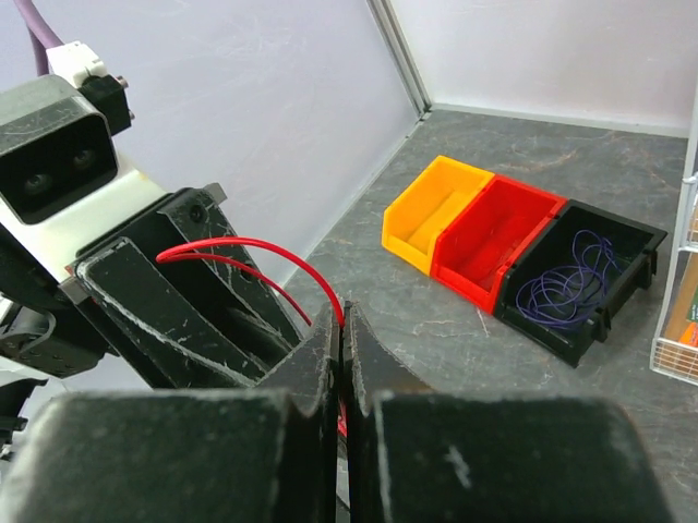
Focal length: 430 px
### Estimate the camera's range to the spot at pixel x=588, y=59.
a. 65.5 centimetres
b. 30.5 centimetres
a. 65.5 centimetres

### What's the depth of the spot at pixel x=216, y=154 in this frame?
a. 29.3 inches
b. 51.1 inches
a. 29.3 inches

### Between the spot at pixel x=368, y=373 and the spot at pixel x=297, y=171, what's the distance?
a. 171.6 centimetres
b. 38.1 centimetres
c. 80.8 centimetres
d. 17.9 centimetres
c. 80.8 centimetres

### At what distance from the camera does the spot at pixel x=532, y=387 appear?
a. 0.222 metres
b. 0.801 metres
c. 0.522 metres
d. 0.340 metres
c. 0.522 metres

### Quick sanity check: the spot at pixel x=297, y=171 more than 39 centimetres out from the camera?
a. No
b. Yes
b. Yes

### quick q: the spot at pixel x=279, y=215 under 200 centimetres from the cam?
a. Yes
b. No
a. Yes

